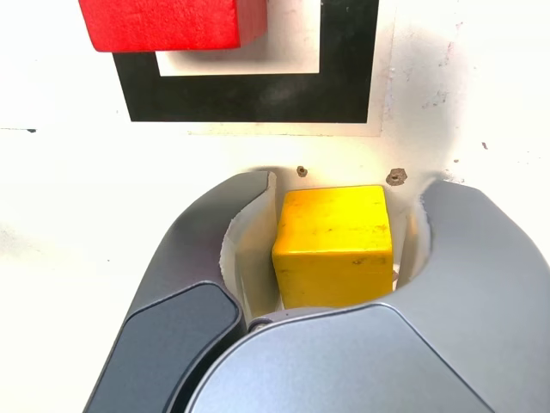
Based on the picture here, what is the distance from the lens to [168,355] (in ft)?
0.203

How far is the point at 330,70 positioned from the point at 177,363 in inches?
4.12

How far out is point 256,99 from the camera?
13.0 cm

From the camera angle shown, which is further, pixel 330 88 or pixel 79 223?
pixel 79 223

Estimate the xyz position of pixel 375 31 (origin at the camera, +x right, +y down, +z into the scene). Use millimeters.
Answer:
(34, -58, 111)

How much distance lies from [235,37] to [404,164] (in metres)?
0.085

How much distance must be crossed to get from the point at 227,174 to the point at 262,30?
2.46 inches

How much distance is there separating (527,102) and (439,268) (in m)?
0.085

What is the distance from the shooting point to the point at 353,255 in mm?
110

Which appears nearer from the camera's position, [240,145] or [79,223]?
[240,145]

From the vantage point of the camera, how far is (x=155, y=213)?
0.170 m

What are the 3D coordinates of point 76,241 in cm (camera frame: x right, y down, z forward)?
(-11.2, 2.0, 19.1)

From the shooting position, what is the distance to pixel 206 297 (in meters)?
0.072

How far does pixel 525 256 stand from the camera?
7.1cm

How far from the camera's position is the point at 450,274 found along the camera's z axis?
6.7 cm

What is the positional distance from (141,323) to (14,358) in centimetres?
30.9

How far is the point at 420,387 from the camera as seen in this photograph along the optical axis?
0.049 meters

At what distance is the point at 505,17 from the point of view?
0.103 m

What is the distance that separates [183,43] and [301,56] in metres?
0.050

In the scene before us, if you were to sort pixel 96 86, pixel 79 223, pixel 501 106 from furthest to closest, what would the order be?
pixel 79 223, pixel 96 86, pixel 501 106

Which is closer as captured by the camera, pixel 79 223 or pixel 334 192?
pixel 334 192

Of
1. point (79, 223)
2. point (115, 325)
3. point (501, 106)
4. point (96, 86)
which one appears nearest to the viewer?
point (501, 106)

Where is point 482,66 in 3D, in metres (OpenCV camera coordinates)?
(0.070, -0.047, 0.111)
